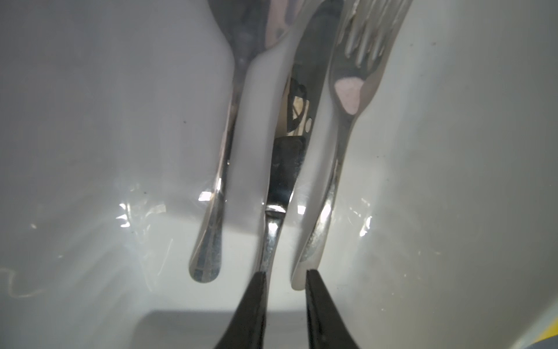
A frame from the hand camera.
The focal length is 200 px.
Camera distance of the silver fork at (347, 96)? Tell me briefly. About 3.5 inches.
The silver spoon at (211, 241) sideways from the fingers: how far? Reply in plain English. 1.5 inches left to line up with the silver spoon at (211, 241).
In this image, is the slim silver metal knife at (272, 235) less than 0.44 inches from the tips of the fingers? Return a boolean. False
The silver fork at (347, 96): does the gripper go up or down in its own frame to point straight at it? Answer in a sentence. To aim directly at the silver fork at (347, 96), the end effector must shift, in its own frame, up.
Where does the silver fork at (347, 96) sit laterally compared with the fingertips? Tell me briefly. 1.2 inches right.
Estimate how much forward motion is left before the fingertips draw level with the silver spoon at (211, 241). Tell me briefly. 0.8 inches or so.
